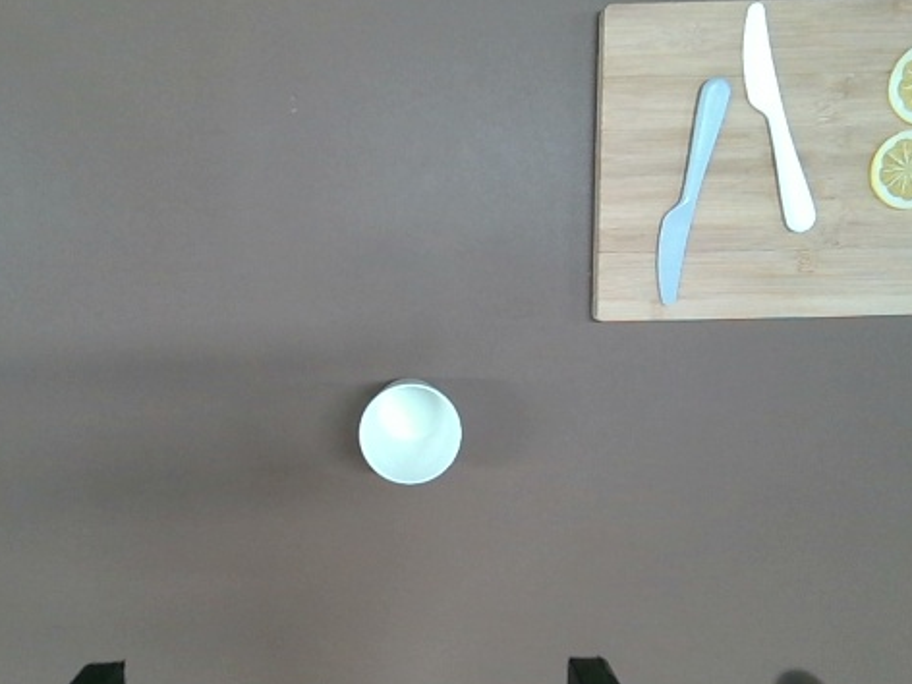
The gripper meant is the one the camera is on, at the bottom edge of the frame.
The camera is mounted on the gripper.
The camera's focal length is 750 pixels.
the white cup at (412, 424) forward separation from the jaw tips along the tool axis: 0.43 m.
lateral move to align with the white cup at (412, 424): Right 0.03 m.
